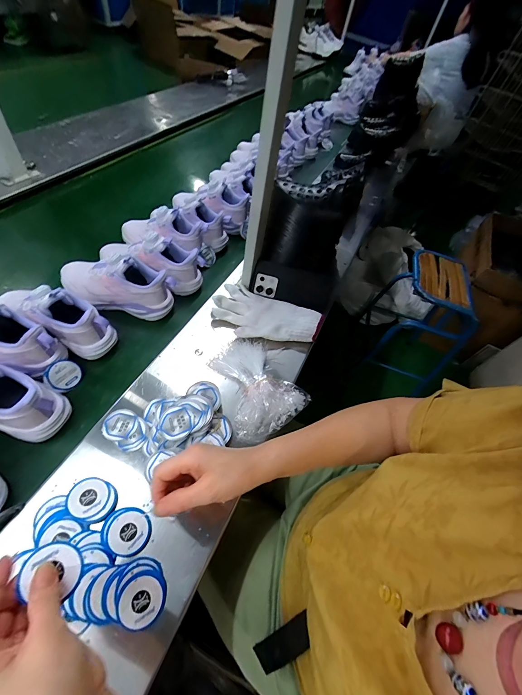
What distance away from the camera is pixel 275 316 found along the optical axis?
58.6cm

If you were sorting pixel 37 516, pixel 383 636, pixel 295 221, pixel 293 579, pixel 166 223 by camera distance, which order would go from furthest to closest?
pixel 166 223 > pixel 295 221 > pixel 293 579 > pixel 37 516 > pixel 383 636

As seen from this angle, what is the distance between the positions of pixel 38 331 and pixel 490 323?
1617 millimetres

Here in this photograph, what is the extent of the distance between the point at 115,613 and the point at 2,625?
0.113 metres

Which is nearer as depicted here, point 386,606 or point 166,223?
point 386,606

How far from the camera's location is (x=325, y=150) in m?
1.324

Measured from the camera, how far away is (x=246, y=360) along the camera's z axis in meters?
0.509

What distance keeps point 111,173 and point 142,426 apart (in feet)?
2.779

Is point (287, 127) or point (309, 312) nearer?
point (309, 312)

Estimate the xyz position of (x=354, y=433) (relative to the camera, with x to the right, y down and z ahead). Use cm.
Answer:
(11.9, 11.0, 36.9)

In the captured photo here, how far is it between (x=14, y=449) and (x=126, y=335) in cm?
23.9

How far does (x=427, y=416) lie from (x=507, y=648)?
0.589 feet

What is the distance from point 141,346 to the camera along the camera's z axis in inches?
21.74

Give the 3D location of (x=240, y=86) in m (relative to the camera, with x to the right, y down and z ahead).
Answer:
(-0.106, -1.343, 1.491)

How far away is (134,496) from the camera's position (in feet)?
1.277

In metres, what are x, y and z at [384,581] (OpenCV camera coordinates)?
(0.113, 0.216, 0.268)

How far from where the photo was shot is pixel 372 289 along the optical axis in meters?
1.563

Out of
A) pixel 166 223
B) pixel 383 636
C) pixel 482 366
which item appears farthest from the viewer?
pixel 482 366

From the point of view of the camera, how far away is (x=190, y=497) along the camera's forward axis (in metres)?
0.291

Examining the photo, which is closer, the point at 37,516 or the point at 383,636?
the point at 383,636

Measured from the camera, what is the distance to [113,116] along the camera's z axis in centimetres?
108.6

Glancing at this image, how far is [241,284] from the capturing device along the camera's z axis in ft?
2.031

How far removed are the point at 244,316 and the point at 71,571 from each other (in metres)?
0.435
